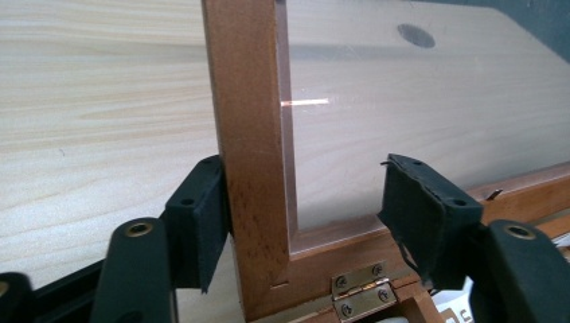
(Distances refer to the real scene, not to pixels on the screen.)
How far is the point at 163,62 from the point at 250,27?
0.588ft

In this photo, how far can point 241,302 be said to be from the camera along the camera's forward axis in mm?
86

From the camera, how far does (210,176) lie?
0.079 metres

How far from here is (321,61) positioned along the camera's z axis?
0.899ft

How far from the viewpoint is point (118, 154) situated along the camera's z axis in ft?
0.555

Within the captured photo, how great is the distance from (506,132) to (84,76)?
14.21 inches

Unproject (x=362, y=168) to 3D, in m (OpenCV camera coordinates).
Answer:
(0.055, 0.005, 0.207)

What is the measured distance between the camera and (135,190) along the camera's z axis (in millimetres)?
159

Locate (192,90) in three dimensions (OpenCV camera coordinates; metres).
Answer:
(-0.067, -0.052, 0.212)

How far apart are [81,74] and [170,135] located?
3.11 inches

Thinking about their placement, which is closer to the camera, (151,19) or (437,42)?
(151,19)

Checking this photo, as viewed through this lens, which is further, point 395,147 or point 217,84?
point 395,147

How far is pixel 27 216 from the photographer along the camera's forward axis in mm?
139

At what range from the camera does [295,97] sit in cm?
23.4

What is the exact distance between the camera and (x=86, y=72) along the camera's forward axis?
0.199 metres

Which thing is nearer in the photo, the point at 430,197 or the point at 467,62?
the point at 430,197

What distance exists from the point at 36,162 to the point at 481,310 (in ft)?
0.661
